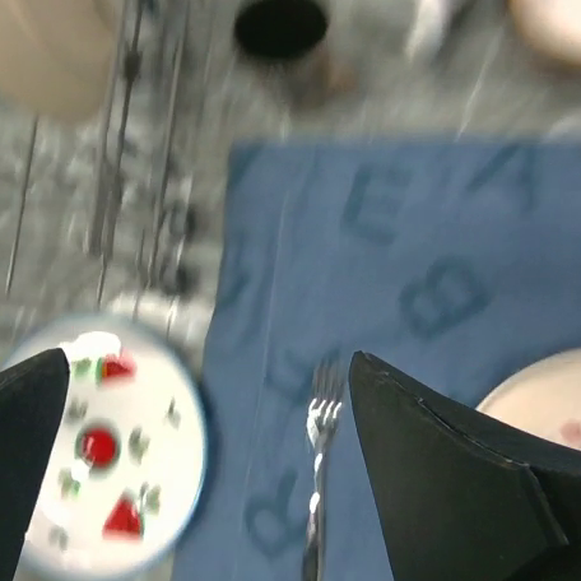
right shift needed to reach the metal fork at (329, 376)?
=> Yes
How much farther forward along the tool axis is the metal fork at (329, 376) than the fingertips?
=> About 0.113 metres
